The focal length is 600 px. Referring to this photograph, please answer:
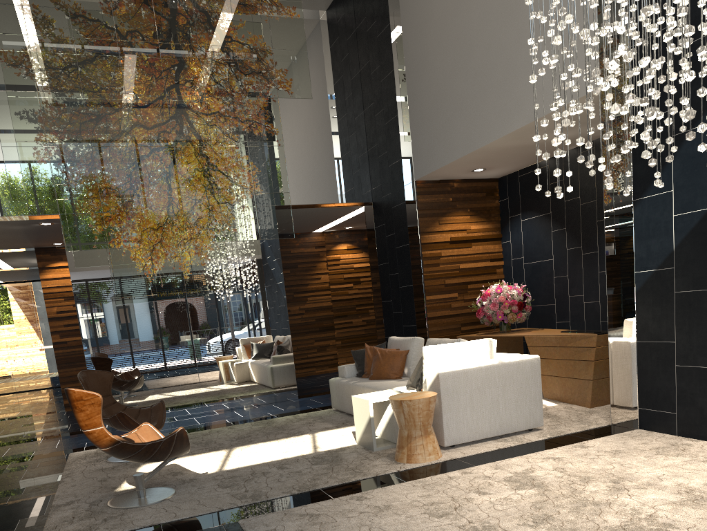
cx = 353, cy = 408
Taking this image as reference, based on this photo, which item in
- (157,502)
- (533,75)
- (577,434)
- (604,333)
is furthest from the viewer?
(604,333)

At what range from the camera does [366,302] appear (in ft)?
40.4

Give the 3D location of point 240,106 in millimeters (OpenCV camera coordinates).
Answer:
(-1381, -3689, 7284)

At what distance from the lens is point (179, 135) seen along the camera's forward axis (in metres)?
7.06

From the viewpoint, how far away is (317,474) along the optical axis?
184 inches

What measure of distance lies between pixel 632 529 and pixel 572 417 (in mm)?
2833

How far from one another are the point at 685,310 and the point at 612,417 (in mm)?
1176

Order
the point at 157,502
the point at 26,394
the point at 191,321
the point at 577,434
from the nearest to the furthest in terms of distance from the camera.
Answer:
1. the point at 157,502
2. the point at 577,434
3. the point at 191,321
4. the point at 26,394

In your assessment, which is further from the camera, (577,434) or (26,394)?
(26,394)

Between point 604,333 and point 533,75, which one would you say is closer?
point 533,75

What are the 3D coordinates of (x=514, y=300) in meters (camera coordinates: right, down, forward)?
(1.97, -1.33, 7.30)

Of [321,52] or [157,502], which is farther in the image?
[321,52]

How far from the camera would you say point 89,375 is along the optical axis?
6.07m

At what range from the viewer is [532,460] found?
14.6ft

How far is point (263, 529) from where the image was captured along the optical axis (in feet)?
11.8

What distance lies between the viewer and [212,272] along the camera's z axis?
291 inches

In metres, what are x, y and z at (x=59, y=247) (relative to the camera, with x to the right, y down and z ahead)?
(-5.00, -2.74, 10.12)

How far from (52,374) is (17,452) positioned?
9792mm

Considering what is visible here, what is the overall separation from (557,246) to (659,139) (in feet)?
13.2

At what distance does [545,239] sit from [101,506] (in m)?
6.04

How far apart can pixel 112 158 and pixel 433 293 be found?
425cm

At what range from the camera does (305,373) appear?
473 inches

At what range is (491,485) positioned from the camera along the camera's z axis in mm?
3954
